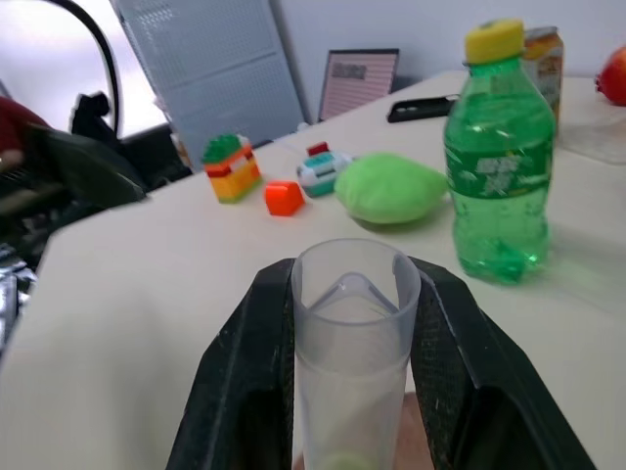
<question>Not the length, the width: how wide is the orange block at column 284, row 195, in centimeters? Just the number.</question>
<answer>4.7</answer>
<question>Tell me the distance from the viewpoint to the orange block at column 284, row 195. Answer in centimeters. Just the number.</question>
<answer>46.1</answer>
